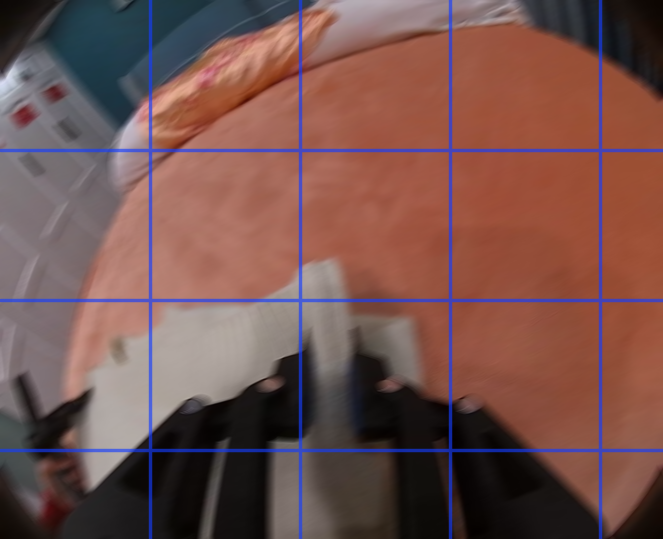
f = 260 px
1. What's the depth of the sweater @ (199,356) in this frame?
17.2 cm
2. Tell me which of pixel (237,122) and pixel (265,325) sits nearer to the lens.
pixel (265,325)
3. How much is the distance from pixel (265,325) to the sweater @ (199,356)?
6.7 cm
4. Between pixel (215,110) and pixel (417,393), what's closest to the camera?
pixel (417,393)
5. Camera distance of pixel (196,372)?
16.7 cm
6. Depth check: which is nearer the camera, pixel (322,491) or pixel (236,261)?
pixel (322,491)
